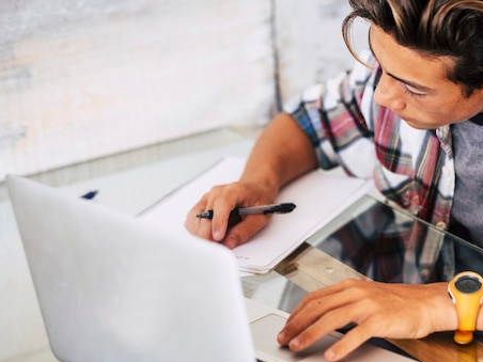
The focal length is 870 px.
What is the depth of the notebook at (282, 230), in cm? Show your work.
Endpoints: (138, 216), (370, 183)
Physical size: about 39.9 cm
Size in pixels = sqrt((370 - 138)^2 + (216 - 183)^2) = 234 px
Depth = focal length * physical size / size in pixels = 870 * 39.9 / 234 = 148.3 cm
